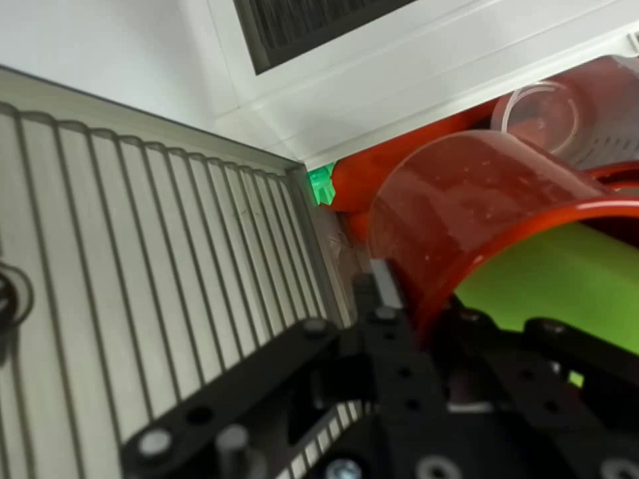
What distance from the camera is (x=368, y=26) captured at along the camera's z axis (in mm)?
284

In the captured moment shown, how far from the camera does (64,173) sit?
145 mm

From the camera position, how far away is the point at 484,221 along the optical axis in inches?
4.94

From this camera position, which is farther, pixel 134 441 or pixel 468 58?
pixel 468 58

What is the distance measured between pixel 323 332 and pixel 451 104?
190 millimetres

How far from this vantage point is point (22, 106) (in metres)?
0.139

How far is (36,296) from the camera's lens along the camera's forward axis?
0.126 meters

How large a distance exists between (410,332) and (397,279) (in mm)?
30

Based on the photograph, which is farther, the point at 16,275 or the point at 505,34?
the point at 505,34

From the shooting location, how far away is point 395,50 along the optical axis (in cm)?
27.6

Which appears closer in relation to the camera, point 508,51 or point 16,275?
point 16,275

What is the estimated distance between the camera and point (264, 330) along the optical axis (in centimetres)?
20.6

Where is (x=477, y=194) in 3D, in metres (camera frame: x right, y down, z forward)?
(0.044, -0.012, 0.136)

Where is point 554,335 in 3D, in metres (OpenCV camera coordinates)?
(0.057, 0.023, 0.120)

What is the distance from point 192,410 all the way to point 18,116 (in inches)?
4.07

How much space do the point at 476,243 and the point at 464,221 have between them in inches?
0.43

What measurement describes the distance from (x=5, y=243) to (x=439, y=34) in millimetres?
240

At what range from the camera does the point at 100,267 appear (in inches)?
5.70

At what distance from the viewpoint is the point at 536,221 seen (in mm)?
120

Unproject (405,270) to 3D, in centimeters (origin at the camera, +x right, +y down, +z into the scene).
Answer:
(2.5, 0.9, 14.5)

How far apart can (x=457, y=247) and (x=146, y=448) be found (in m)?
0.085

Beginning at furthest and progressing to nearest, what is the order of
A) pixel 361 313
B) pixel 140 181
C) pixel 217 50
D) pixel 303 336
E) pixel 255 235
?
pixel 217 50
pixel 255 235
pixel 140 181
pixel 361 313
pixel 303 336

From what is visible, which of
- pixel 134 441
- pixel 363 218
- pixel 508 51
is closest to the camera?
pixel 134 441
